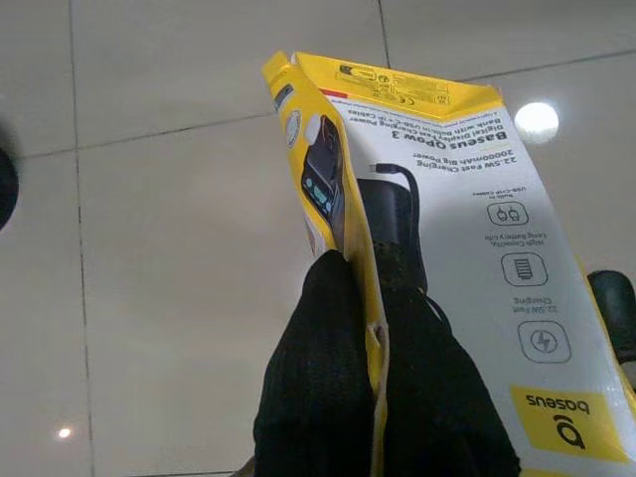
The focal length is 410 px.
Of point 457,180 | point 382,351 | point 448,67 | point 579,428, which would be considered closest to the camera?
point 382,351

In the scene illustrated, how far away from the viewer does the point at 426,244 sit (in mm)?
129

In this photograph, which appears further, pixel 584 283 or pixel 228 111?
pixel 228 111

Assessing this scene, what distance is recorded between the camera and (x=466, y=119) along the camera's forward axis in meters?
0.157

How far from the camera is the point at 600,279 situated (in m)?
0.571

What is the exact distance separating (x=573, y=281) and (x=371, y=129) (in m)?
0.080

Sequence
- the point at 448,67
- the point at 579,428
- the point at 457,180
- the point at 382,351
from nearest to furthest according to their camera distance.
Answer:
1. the point at 382,351
2. the point at 579,428
3. the point at 457,180
4. the point at 448,67

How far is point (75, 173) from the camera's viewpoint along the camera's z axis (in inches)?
29.21

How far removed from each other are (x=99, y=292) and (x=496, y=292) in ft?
2.433

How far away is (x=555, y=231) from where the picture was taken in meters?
0.116

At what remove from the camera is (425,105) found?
0.164 metres

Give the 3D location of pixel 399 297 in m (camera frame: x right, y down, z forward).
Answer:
(0.015, 0.011, 0.074)

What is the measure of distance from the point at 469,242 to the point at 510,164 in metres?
0.033

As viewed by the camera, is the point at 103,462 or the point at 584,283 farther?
the point at 103,462

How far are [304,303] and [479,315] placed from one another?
0.065 m

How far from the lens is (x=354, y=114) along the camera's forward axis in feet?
0.480

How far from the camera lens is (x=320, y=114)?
0.122 metres

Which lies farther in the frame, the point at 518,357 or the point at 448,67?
the point at 448,67

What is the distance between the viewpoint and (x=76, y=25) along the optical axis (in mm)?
788

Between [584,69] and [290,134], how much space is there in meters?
0.687

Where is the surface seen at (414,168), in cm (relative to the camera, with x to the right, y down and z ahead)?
(3.3, -2.4, 14.2)

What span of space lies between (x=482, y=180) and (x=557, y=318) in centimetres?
5.2

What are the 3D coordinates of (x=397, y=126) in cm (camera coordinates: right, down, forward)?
(2.9, -4.2, 15.2)
